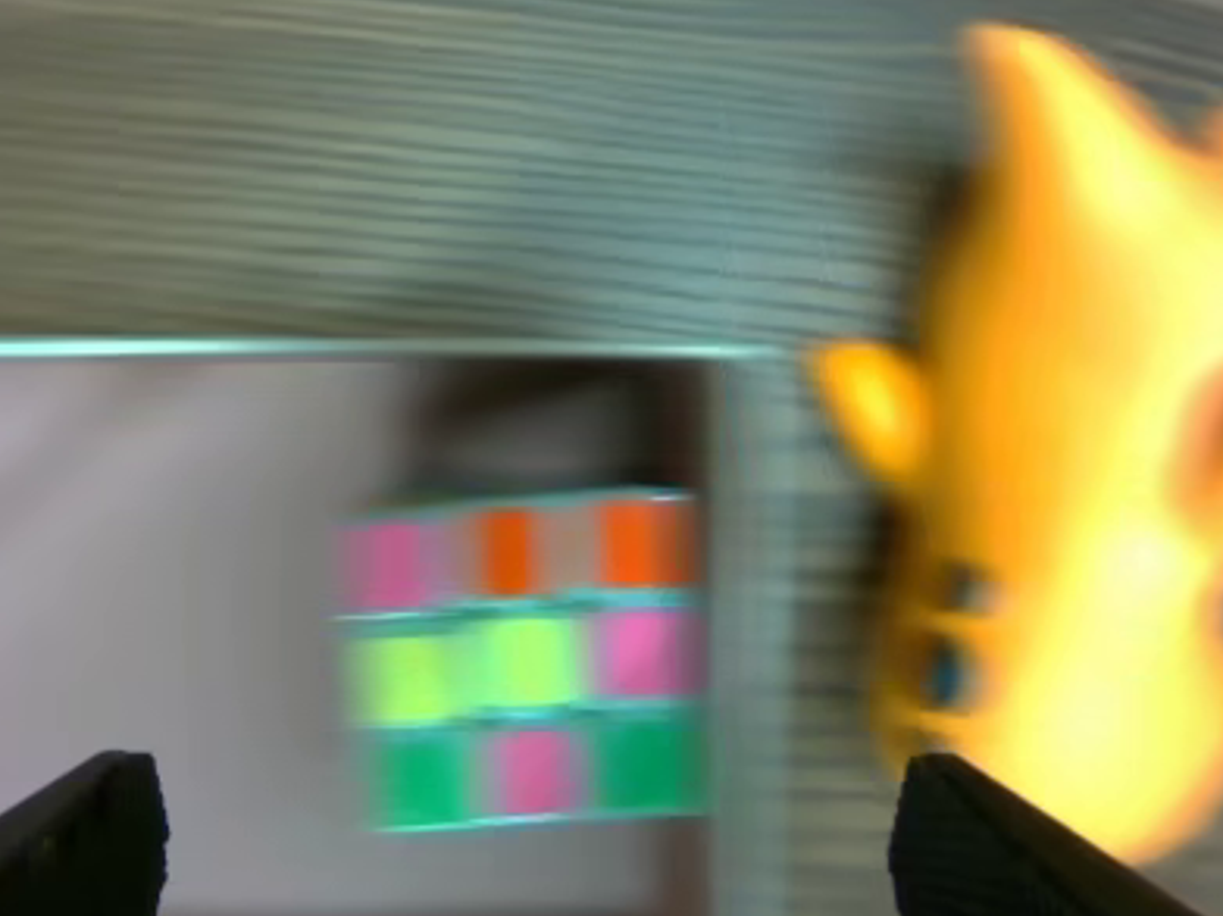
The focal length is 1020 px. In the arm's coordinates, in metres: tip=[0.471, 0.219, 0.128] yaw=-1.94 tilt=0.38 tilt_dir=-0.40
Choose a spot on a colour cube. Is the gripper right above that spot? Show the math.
Colour cube: at (523, 629)
Spot straight below the gripper: (505, 624)
Offset right in the picture ≈ 0.003 m
Offset up in the picture ≈ -0.001 m
Picture right, in the arm's axes = (cos(yaw), sin(yaw)) = (cos(-1.94), sin(-1.94)) = (-0.361, -0.933)
Picture up, in the arm's axes = (-sin(yaw), cos(yaw)) = (0.933, -0.361)
Move = offset right × picture right + offset up × picture up = 0.003 × (-0.361, -0.933) + (-0.001) × (0.933, -0.361) = (-0.002, -0.002) m
Goal = tip + move = (0.471, 0.219) + (-0.002, -0.002) = (0.469, 0.217) m
Distance to move = √((-0.002)² + (-0.002)²) = 0.003 m
Lined up (within 0.02 m)? 0.003 < 0.02, so yes
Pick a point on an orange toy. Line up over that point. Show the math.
Orange toy: at (1115, 429)
Spot straight below the gripper: (505, 624)
Offset right in the picture ≈ 0.099 m
Offset up in the picture ≈ 0.033 m
Picture right, in the arm's axes = (cos(yaw), sin(yaw)) = (cos(-1.94), sin(-1.94)) = (-0.361, -0.933)
Picture up, in the arm's axes = (-sin(yaw), cos(yaw)) = (0.933, -0.361)
Move = offset right × picture right + offset up × picture up = 0.099 × (-0.361, -0.933) + 0.033 × (0.933, -0.361) = (-0.005, -0.104) m
Goal = tip + move = (0.471, 0.219) + (-0.005, -0.104) = (0.466, 0.115) m
Distance to move = √((-0.005)² + (-0.104)²) = 0.104 m
Lined up already (within 0.02 m)? 0.104 ≥ 0.02, so no
